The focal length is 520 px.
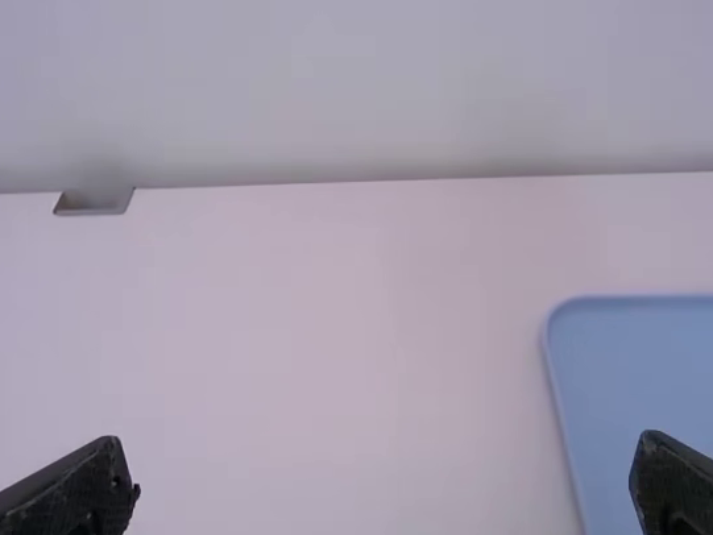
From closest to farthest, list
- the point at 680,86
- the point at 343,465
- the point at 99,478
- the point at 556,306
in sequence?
the point at 99,478, the point at 343,465, the point at 556,306, the point at 680,86

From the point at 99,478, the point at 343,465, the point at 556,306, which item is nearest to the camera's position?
the point at 99,478

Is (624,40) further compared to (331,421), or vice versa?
(624,40)

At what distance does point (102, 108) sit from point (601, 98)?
0.418 m

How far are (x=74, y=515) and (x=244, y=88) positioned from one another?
0.393 meters

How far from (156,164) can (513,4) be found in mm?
332

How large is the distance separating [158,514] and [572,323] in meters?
0.288

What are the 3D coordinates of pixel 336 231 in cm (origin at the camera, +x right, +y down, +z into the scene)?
(-1.6, -2.9, 42.6)

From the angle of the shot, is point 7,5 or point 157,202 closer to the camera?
point 7,5

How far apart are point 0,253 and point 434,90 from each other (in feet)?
1.243

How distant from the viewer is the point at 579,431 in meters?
0.306

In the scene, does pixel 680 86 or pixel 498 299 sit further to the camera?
pixel 680 86

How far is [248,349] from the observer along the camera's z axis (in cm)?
35.9

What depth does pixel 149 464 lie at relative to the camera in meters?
0.312

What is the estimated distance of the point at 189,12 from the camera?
14.94 inches

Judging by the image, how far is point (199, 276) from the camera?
1.324 feet

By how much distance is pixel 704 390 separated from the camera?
12.46 inches

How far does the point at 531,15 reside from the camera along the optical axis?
0.375 meters

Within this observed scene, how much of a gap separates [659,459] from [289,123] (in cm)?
41.2

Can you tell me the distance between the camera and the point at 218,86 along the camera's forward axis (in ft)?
1.388

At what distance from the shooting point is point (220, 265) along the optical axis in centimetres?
40.9

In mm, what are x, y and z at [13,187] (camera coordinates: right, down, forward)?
(-329, -76, 506)

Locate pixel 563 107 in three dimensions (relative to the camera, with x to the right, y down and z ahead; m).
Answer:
(0.175, -0.136, 0.431)
